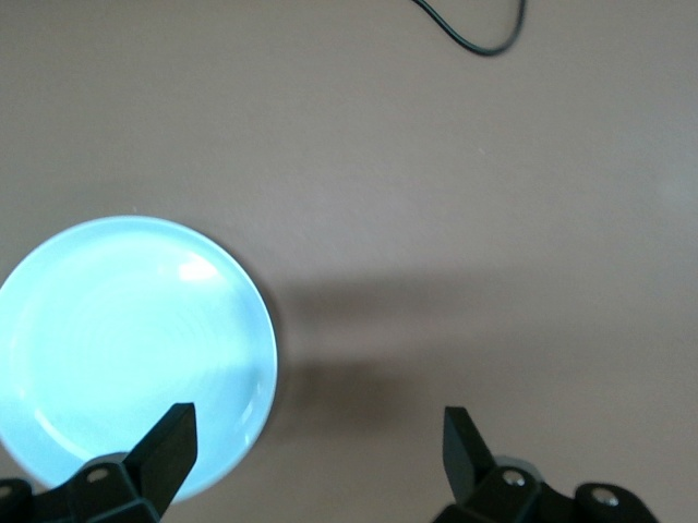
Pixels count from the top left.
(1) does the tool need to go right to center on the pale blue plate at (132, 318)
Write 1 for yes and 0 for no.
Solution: 0
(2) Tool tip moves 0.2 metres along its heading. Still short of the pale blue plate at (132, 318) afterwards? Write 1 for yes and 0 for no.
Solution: 0
